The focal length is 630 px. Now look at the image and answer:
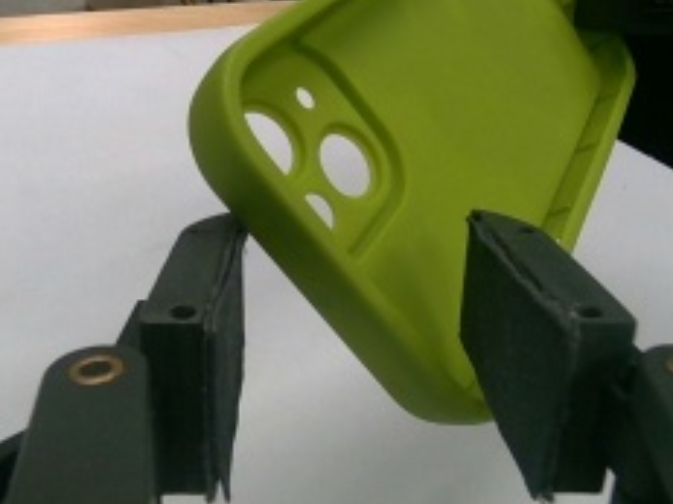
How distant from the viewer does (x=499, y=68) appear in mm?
161

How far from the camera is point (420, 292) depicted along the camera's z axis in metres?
0.12

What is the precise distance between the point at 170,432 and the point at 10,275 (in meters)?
0.20

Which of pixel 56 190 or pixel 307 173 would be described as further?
pixel 56 190

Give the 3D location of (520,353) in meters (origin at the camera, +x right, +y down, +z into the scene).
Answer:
(0.023, 0.013, 0.082)

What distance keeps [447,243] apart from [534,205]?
0.116 ft

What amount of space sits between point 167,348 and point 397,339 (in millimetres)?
45

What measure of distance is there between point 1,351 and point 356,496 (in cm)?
13.2

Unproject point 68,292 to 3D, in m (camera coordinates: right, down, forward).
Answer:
(-0.106, 0.016, 0.243)

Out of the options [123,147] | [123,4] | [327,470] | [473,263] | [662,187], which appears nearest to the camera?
[473,263]

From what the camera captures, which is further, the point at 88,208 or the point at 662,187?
the point at 662,187

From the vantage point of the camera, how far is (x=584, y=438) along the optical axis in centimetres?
7.5

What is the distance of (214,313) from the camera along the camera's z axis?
7.4 cm

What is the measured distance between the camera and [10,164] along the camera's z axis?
0.966ft

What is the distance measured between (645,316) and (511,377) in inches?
10.53

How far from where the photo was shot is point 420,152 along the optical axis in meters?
0.13

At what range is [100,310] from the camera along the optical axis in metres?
0.24

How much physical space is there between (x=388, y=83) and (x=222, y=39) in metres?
0.37

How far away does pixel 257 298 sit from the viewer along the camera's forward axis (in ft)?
0.88

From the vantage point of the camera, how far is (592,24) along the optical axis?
194 mm

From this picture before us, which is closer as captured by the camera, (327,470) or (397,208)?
(397,208)

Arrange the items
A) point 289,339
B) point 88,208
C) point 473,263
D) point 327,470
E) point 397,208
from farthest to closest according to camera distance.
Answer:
point 88,208
point 289,339
point 327,470
point 397,208
point 473,263

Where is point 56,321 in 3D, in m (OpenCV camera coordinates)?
(-0.105, 0.026, 0.231)
